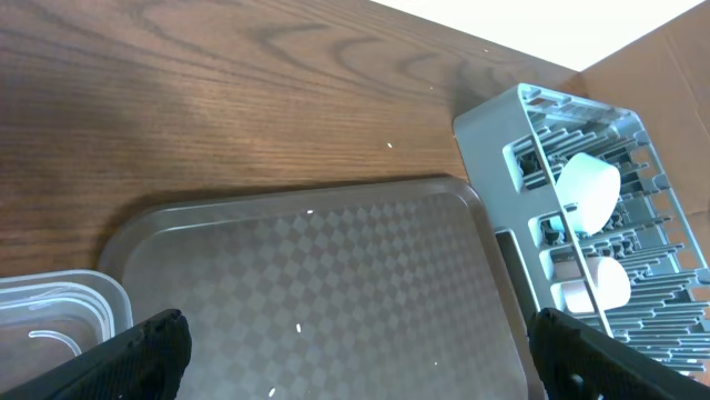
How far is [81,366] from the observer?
0.07 m

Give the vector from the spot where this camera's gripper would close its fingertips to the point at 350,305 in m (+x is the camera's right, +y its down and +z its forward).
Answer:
(-0.006, 0.060, 0.227)

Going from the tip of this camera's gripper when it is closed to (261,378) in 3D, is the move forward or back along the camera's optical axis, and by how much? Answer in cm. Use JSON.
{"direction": "forward", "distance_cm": 16.6}

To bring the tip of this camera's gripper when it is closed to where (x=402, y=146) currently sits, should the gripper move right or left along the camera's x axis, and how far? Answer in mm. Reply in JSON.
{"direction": "right", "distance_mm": 55}

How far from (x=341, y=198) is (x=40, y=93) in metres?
0.24

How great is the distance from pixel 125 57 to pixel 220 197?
0.13m

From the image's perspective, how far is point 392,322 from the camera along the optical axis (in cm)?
34.2

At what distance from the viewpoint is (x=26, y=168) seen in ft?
0.74

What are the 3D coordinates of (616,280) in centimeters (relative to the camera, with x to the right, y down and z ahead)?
(30.1, 9.3, 41.5)

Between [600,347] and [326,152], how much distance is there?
318mm

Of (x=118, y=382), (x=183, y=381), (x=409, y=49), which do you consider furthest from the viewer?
(x=409, y=49)

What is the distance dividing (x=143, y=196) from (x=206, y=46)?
0.16 meters

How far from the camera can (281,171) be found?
330 millimetres

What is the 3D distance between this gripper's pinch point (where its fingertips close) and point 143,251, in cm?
20.7

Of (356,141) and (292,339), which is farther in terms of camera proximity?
(356,141)

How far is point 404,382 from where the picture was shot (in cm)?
32.9

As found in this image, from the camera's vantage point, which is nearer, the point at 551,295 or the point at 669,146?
the point at 551,295

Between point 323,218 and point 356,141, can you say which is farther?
point 356,141

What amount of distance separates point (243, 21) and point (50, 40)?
0.533 feet

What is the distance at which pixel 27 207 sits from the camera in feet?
0.72

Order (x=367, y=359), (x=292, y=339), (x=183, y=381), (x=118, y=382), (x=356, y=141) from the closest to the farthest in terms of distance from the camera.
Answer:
(x=118, y=382) < (x=183, y=381) < (x=292, y=339) < (x=367, y=359) < (x=356, y=141)

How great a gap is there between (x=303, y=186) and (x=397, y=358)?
0.18 metres

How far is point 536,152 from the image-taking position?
42.9 centimetres

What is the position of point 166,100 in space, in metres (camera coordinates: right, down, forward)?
(-0.155, -0.081, 0.291)

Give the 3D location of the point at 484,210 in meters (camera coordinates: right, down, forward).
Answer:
(0.164, 0.013, 0.467)

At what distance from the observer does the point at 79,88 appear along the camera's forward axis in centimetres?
25.8

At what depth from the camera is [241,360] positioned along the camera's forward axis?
257 millimetres
